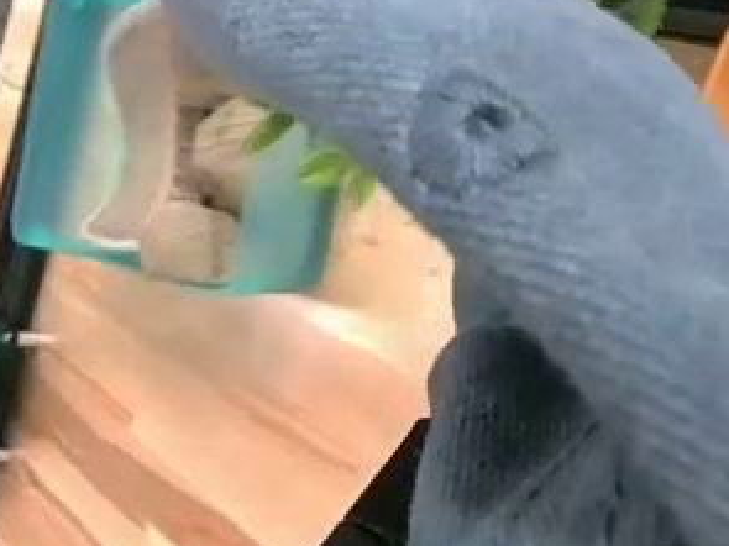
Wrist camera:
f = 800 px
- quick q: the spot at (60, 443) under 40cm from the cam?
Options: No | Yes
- No
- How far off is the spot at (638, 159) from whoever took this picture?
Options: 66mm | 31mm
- 66mm
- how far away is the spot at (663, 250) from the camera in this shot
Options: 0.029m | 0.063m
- 0.063m
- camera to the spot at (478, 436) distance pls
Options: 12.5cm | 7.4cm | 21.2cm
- 7.4cm
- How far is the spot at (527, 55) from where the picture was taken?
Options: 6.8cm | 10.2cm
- 6.8cm
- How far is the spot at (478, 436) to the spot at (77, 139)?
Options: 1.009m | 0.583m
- 0.583m
